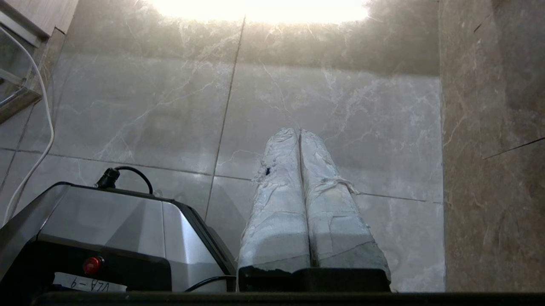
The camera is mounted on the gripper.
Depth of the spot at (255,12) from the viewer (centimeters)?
Maybe 83.5 cm.

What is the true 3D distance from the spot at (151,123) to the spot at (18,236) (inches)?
~15.3 in

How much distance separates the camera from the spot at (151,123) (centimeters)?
It's roughly 76.1 cm from the lens.

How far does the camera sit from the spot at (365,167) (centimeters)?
I'd say 68.5 cm.

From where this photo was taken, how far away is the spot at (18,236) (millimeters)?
Roughly 459 mm.

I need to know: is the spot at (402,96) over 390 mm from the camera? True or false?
True

